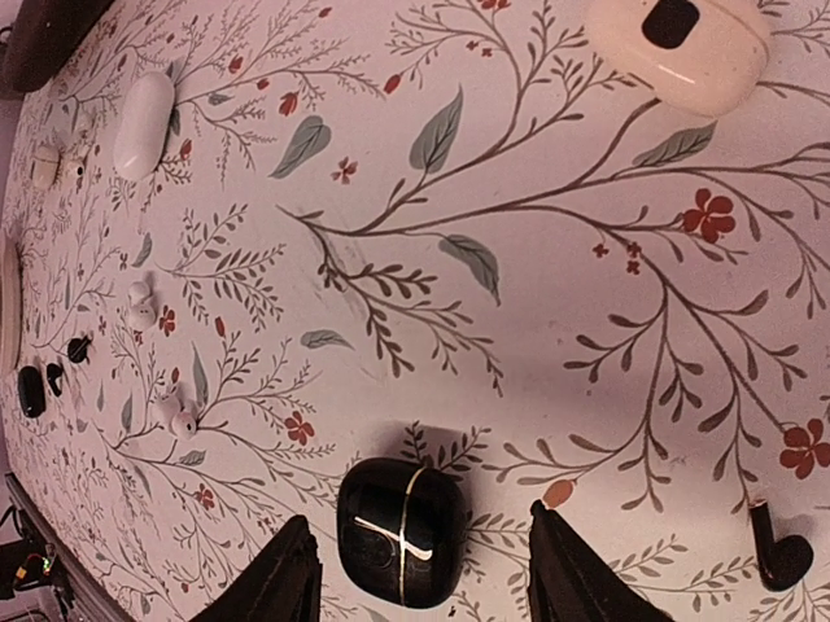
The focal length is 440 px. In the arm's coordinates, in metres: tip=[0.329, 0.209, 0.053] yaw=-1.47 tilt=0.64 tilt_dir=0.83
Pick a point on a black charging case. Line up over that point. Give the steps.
Black charging case: at (402, 521)
Spot straight below the gripper: (485, 472)
Gap right in the image ≈ -0.018 m
Gap up in the image ≈ -0.011 m
Image right, in the arm's axes = (cos(yaw), sin(yaw)) = (cos(-1.47), sin(-1.47)) = (0.101, -0.995)
Image up, in the arm's axes = (-sin(yaw), cos(yaw)) = (0.995, 0.101)
Move = gap right × image right + gap up × image up = -0.018 × (0.101, -0.995) + (-0.011) × (0.995, 0.101) = (-0.013, 0.017) m
Goal = tip + move = (0.329, 0.209) + (-0.013, 0.017) = (0.316, 0.226) m
Length of the move = √((-0.013)² + 0.017²) = 0.021 m
Lined up before moving (within 0.02 m)? 0.021 ≥ 0.02, so no
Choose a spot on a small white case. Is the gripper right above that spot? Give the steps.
Small white case: at (704, 68)
Spot straight below the gripper: (485, 472)
Gap right in the image ≈ 0.073 m
Gap up in the image ≈ 0.111 m
Image right, in the arm's axes = (cos(yaw), sin(yaw)) = (cos(-1.47), sin(-1.47)) = (0.101, -0.995)
Image up, in the arm's axes = (-sin(yaw), cos(yaw)) = (0.995, 0.101)
Move = gap right × image right + gap up × image up = 0.073 × (0.101, -0.995) + 0.111 × (0.995, 0.101) = (0.118, -0.061) m
Goal = tip + move = (0.329, 0.209) + (0.118, -0.061) = (0.447, 0.148) m
Length of the move = √(0.118² + (-0.061)²) = 0.133 m
Lined up (within 0.02 m)? 0.133 ≥ 0.02, so no
